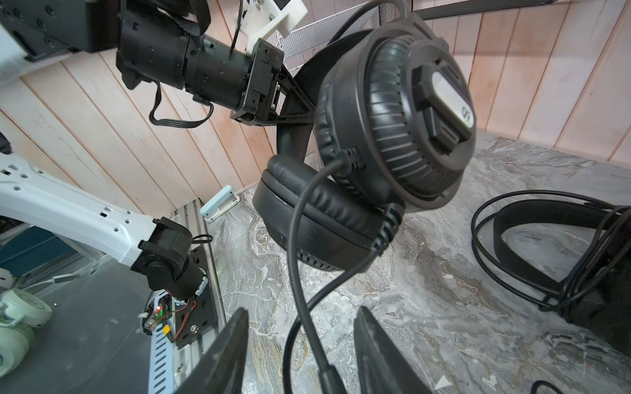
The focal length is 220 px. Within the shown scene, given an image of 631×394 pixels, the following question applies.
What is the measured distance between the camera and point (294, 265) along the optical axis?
0.095m

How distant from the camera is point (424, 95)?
0.352 ft

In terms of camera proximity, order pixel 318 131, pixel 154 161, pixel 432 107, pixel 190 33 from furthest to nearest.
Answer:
pixel 154 161
pixel 190 33
pixel 318 131
pixel 432 107

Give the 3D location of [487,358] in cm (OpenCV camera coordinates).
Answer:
(21.9, 18.0, 25.6)

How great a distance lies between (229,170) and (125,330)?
17.38 inches

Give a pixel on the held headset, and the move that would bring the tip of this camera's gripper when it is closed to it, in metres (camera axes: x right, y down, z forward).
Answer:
(393, 112), offset (0.046, -0.087, 0.013)

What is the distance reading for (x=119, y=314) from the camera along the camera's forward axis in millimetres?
452

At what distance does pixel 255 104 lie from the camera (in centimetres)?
21.5

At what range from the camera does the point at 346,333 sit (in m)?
0.315

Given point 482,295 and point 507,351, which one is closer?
point 507,351

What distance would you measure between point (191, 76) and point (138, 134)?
46.8 cm

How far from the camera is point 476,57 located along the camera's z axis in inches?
21.01

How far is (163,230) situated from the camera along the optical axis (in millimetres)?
365

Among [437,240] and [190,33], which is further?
[437,240]

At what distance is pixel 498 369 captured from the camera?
0.248m

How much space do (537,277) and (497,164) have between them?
0.283m

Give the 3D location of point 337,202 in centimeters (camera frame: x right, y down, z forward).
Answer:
(2.0, 0.5, 11.9)

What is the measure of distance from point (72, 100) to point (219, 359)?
67.5 cm
